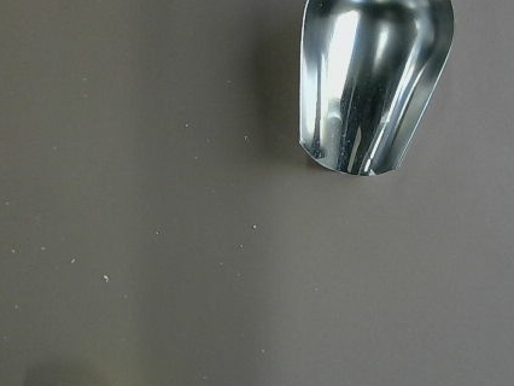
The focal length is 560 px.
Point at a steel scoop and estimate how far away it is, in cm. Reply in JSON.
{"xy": [377, 33], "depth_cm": 37.1}
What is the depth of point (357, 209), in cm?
38.8
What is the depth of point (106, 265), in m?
0.398
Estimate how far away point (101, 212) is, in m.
0.400
